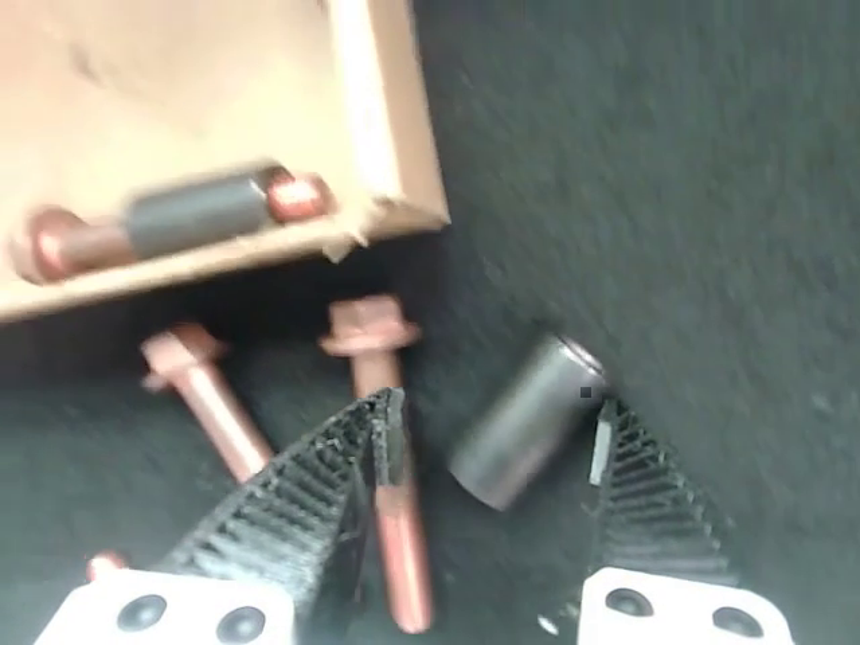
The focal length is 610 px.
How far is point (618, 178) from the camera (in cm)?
12.8
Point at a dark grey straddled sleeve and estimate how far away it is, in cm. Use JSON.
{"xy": [527, 419], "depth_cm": 12.4}
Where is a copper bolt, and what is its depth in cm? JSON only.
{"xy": [402, 536], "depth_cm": 13.1}
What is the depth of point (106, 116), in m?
0.152
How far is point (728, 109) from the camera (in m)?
0.121
